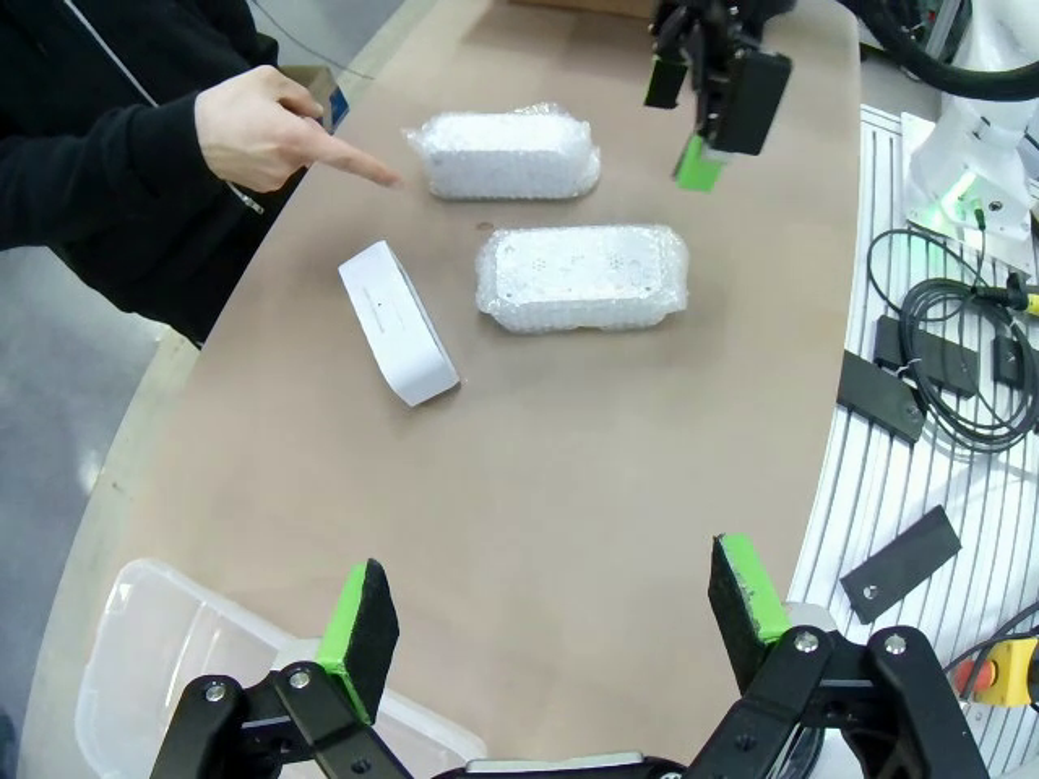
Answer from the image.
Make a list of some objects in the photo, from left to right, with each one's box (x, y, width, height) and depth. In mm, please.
clear plastic bin: [75, 560, 410, 219], 412 mm
white cardboard box: [339, 240, 120, 166], 445 mm
bubble-wrapped package: [406, 104, 195, 96], 490 mm
bubble-wrapped package: [476, 226, 212, 107], 463 mm
black flat plate: [838, 351, 87, 94], 584 mm
black flat plate: [841, 506, 120, 119], 512 mm
black flat plate: [873, 316, 108, 82], 573 mm
black flat plate: [992, 336, 32, 54], 561 mm

